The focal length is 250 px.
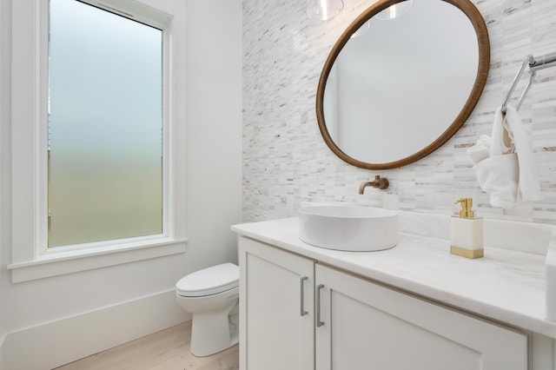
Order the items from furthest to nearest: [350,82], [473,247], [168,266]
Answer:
[168,266] → [350,82] → [473,247]

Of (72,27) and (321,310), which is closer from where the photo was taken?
(321,310)

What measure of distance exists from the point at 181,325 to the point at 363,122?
73.6 inches

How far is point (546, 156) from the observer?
0.76 metres

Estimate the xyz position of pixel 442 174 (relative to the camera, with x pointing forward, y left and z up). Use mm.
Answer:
(988, -644, 42)

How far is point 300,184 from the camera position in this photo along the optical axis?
1.64 meters

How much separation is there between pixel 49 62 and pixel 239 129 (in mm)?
1283

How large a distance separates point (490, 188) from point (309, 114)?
1.09 meters

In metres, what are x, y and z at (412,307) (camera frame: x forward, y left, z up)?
(0.59, -0.31, -0.29)

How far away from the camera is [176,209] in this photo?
188cm

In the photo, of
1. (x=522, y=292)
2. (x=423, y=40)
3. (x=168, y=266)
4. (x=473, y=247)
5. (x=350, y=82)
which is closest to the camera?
(x=522, y=292)

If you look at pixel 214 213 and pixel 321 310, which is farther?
pixel 214 213

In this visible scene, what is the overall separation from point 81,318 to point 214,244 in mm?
921

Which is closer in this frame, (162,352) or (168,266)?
(162,352)

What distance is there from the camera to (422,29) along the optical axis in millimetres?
1062

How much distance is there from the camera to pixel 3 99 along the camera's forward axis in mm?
1323

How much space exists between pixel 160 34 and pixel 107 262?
170cm

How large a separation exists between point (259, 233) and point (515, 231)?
869 mm

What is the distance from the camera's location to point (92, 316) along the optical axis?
1562 millimetres

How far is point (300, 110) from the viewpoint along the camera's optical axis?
64.1 inches

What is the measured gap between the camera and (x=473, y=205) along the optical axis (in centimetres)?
90

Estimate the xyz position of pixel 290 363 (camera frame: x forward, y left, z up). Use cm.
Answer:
(92, -5, -65)

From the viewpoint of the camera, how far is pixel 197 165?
201 cm
